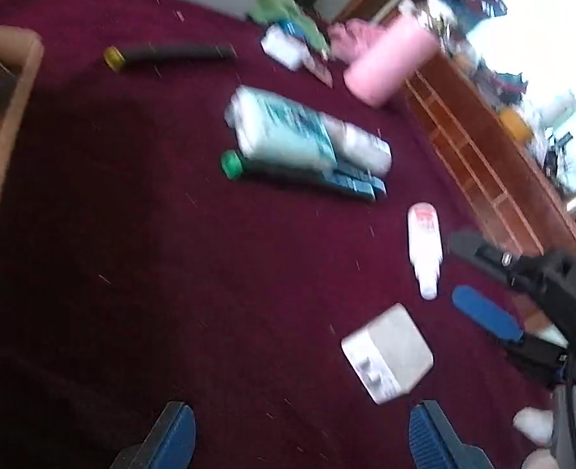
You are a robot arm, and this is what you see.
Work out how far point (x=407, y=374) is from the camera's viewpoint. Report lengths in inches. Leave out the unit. 8.5
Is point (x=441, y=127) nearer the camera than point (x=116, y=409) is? Nope.
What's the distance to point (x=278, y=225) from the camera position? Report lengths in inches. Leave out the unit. 10.2
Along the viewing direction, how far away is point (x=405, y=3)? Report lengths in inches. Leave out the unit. 50.1
